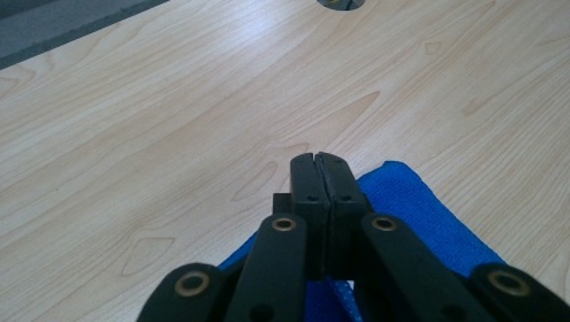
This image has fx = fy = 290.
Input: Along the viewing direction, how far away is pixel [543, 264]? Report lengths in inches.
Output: That's 6.4 in.
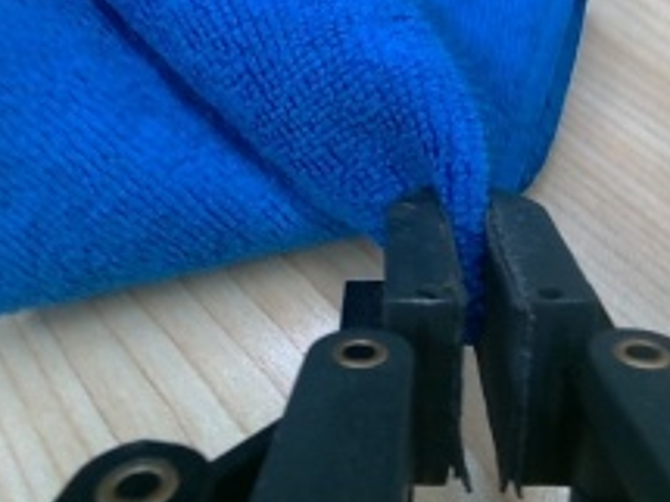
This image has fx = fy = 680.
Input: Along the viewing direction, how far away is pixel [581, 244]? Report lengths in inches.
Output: That's 5.1 in.
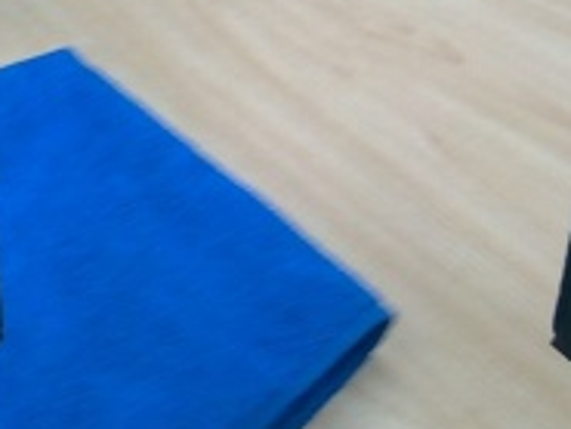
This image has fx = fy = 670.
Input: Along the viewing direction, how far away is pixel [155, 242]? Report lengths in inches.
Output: That's 7.3 in.
